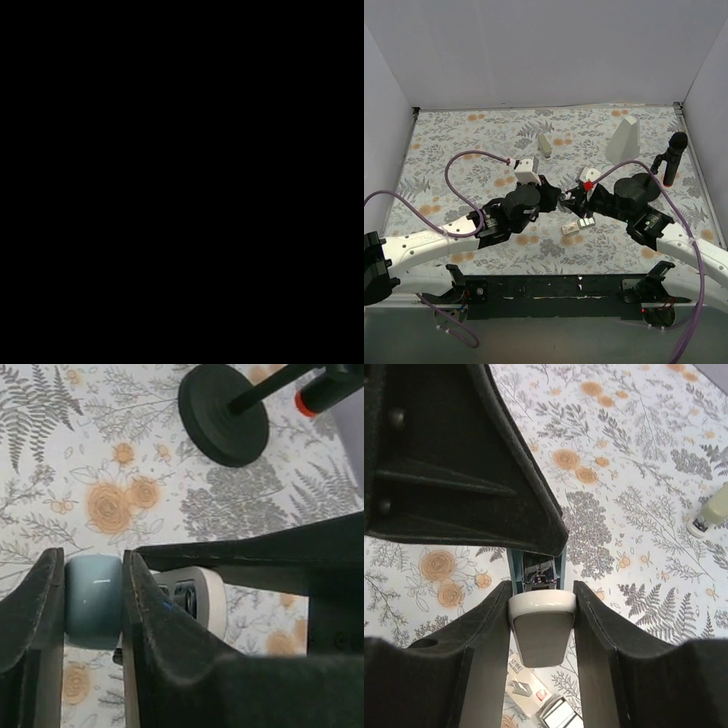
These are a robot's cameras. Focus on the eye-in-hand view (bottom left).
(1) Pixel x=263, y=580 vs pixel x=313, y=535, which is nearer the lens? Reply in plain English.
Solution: Pixel x=313, y=535 is the nearer one.
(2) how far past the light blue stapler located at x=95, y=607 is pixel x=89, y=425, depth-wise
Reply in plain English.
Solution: 277 mm more distance.
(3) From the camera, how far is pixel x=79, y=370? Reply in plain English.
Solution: I'd say 409 mm.
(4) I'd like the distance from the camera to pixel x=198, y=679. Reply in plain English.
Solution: 43 mm from the camera.
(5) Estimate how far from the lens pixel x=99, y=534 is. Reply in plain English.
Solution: I'd estimate 387 mm.
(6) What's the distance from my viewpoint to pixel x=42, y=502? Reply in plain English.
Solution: 361 mm.
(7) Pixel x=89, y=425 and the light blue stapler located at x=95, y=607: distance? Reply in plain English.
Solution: 307 mm or so.
